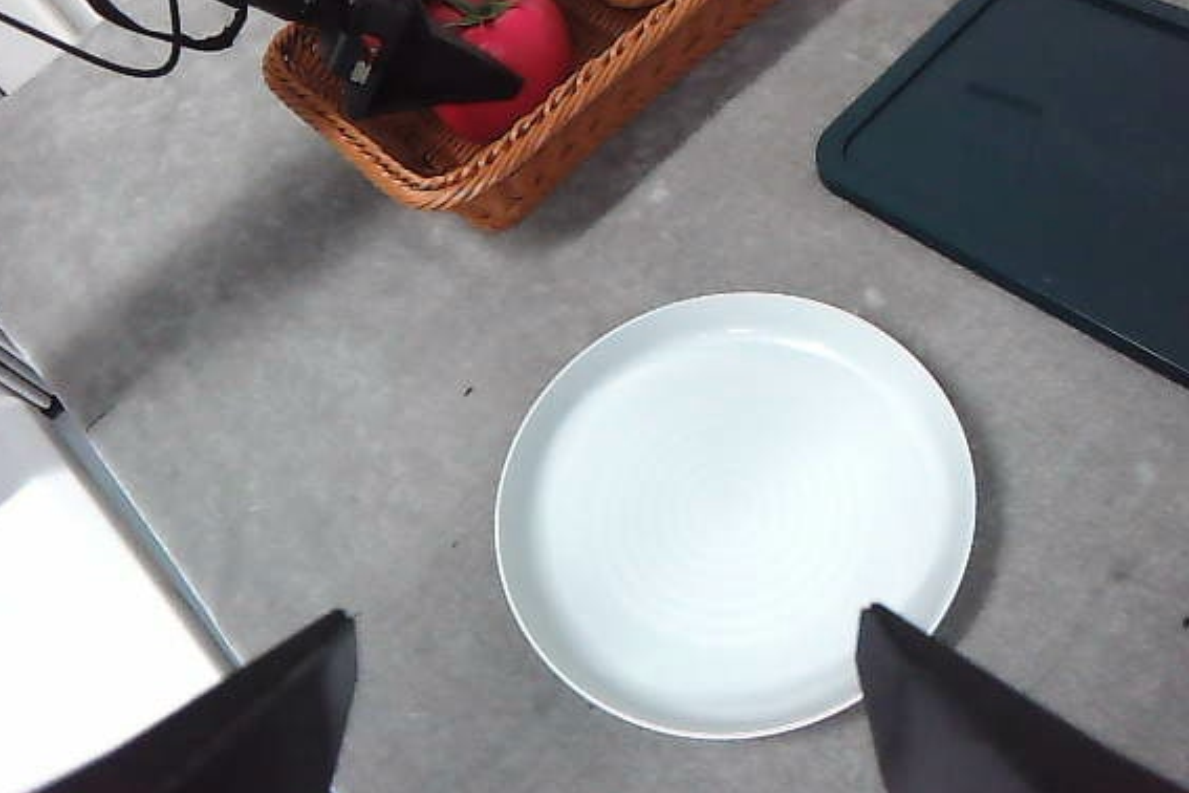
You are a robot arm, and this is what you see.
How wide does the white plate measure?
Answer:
18 centimeters
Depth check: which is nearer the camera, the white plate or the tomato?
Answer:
the white plate
